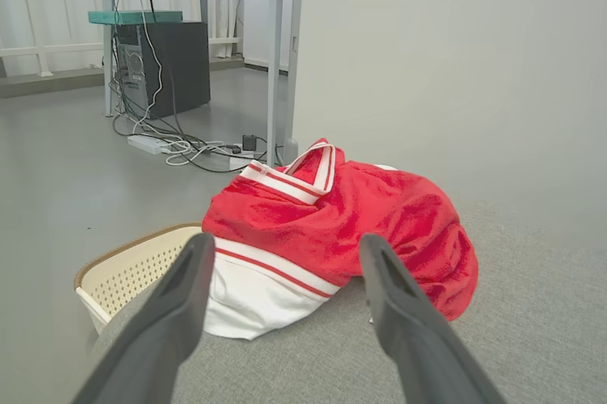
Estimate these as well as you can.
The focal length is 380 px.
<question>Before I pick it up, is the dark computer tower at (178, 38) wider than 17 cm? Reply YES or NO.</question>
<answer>YES</answer>
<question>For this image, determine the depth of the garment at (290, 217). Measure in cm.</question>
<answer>Approximately 31.4 cm</answer>
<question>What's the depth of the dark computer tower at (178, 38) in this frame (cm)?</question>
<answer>Approximately 164.3 cm</answer>
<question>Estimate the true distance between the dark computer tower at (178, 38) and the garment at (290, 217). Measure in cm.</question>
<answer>Approximately 163.2 cm</answer>
